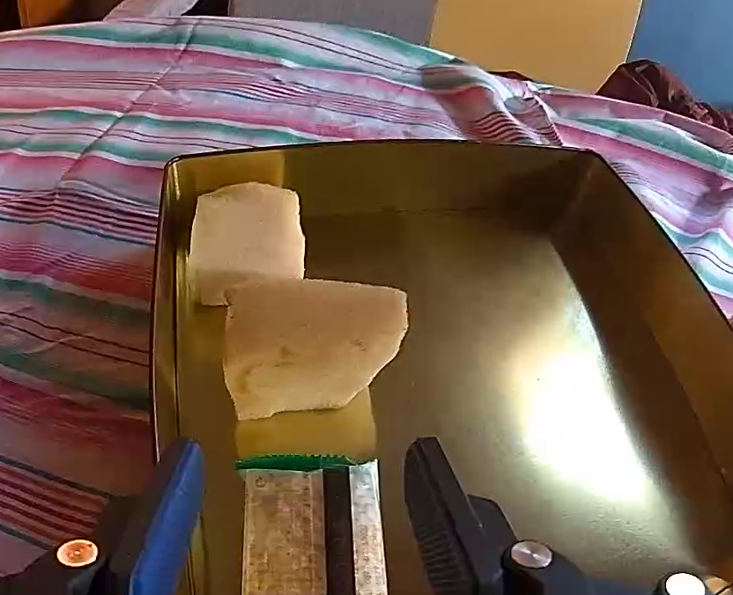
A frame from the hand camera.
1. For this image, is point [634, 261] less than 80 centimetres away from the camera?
Yep.
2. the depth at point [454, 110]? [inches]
The camera is 17.2 inches from point [454, 110].
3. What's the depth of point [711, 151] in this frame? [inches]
I'd estimate 17.1 inches.
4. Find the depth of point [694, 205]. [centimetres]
42.0 centimetres.
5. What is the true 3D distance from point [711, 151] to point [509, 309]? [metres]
Estimated: 0.327 metres.
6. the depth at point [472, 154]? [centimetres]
Maybe 31.3 centimetres.
